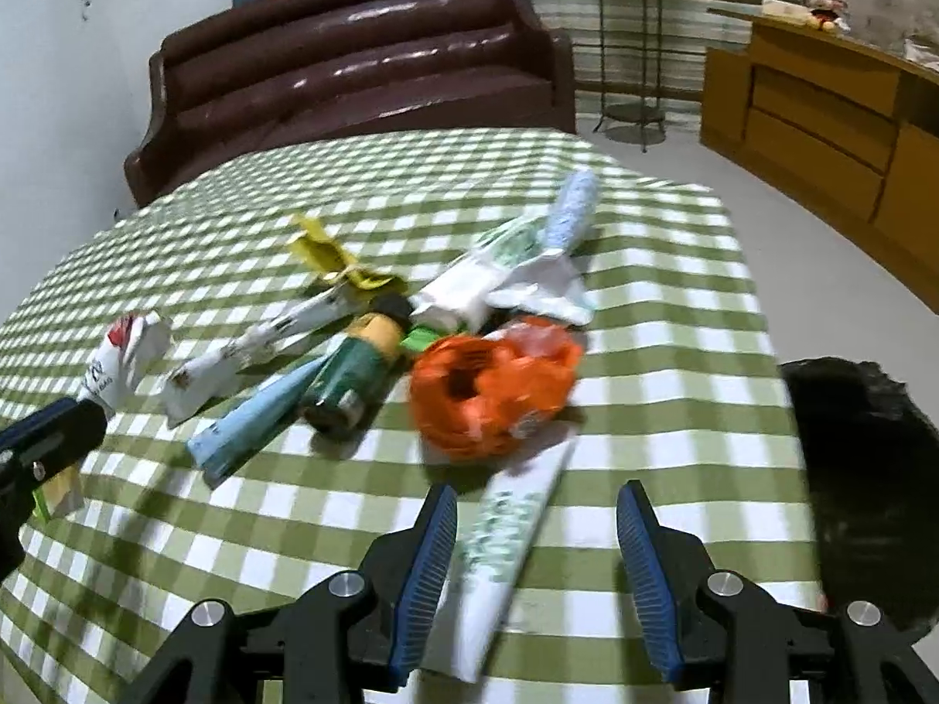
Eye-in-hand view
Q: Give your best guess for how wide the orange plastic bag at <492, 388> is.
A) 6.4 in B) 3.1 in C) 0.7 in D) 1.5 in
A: D
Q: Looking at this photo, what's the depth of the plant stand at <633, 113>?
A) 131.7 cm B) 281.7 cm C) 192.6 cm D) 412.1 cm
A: C
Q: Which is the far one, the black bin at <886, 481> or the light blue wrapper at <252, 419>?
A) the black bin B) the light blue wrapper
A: A
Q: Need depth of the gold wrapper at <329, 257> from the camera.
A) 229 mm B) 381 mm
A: A
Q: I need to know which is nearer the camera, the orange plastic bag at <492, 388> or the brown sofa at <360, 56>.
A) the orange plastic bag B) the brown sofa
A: A
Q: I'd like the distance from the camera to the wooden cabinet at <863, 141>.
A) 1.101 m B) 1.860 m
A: A
